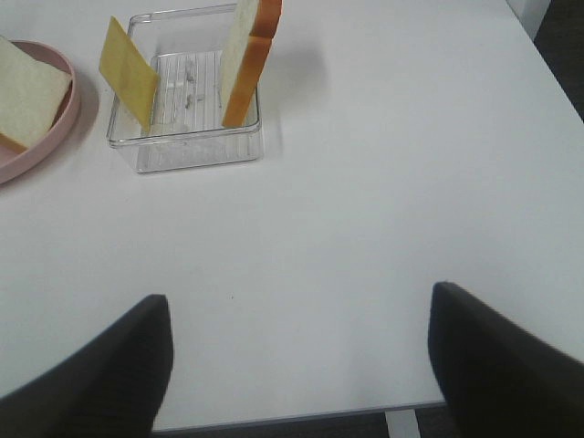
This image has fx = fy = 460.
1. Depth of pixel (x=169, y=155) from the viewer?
41.3 cm
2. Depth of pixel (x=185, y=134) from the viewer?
38.9 cm
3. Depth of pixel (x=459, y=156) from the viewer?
41.7 cm
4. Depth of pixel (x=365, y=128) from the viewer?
44.4 cm
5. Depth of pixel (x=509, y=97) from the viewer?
45.4 cm
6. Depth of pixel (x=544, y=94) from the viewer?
45.3 cm
